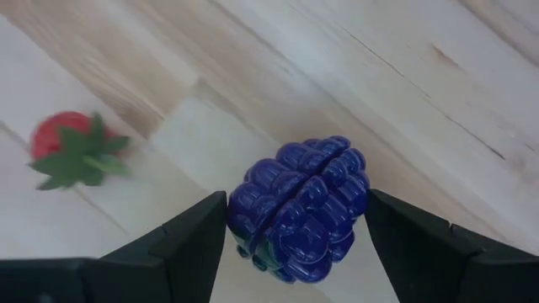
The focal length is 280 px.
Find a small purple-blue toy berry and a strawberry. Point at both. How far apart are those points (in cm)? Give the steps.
Small purple-blue toy berry: pixel (298, 203), depth ~ 9.3 cm
Strawberry: pixel (76, 146), depth ~ 11.4 cm
Gap across the image ~ 9.3 cm
Depth gap = 11.4 - 9.3 = 2.1 cm
Distance = sqrt(gap across the image**2 + depth gap**2) = sqrt(9.3**2 + 2.1**2) = 9.5 cm
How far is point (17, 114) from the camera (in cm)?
14.5
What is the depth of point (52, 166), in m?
0.116
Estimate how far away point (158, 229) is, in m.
0.072
